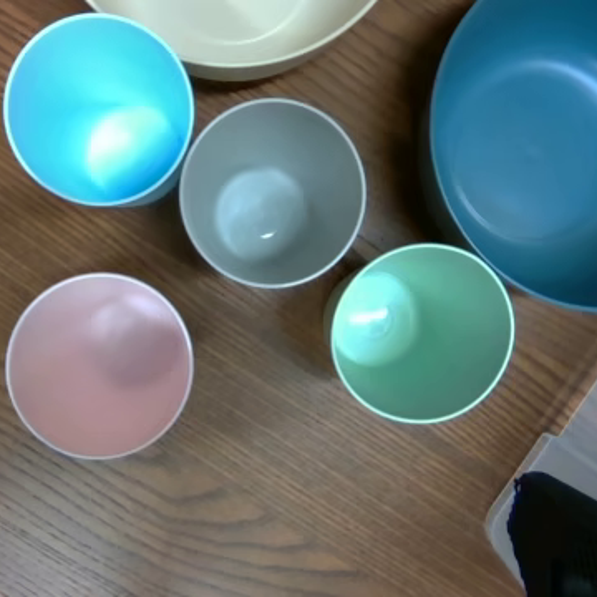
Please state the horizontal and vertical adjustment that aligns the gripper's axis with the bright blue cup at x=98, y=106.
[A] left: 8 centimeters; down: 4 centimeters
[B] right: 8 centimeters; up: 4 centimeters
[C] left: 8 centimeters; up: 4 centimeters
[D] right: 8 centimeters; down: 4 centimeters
[C] left: 8 centimeters; up: 4 centimeters
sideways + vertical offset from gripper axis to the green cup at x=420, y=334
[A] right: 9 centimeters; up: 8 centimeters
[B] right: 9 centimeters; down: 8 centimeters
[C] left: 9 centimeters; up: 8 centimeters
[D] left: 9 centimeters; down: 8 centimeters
[B] right: 9 centimeters; down: 8 centimeters
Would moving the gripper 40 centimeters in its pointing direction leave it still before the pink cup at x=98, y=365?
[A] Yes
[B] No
[B] No
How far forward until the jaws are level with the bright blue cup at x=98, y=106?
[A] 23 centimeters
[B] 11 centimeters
[A] 23 centimeters
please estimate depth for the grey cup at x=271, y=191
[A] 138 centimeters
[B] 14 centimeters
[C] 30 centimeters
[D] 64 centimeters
[C] 30 centimeters
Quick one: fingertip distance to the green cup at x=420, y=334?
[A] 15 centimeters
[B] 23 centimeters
[B] 23 centimeters
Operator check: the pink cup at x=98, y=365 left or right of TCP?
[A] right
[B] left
[B] left
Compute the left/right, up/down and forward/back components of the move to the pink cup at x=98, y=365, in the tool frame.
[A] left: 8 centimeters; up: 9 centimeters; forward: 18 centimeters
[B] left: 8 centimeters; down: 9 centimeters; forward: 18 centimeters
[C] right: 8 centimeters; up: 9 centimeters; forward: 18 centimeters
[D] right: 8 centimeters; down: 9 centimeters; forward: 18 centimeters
[B] left: 8 centimeters; down: 9 centimeters; forward: 18 centimeters
